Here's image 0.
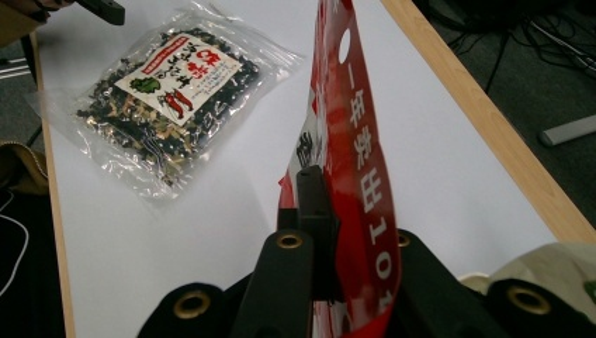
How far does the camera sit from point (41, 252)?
342 millimeters
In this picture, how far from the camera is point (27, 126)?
1124 millimeters
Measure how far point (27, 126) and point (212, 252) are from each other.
1245 millimeters
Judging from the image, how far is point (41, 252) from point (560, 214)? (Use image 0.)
622 millimeters
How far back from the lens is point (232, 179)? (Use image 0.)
350 millimeters
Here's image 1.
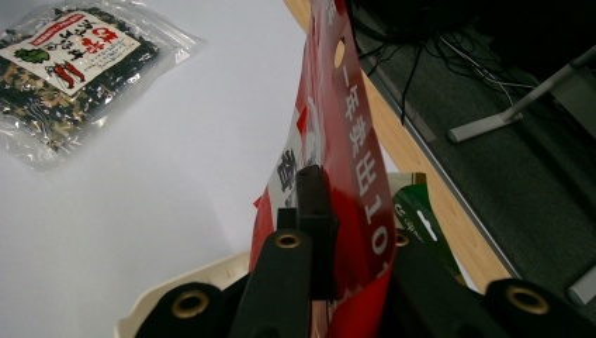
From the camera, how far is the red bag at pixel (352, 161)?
77 millimeters
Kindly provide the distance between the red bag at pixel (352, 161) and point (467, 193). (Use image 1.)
1453 millimeters
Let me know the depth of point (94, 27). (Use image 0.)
423 millimeters
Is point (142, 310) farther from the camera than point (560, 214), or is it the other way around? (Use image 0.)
point (560, 214)
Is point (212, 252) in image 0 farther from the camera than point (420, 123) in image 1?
no
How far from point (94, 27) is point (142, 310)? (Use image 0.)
383 millimeters
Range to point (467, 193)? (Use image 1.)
1329 millimeters
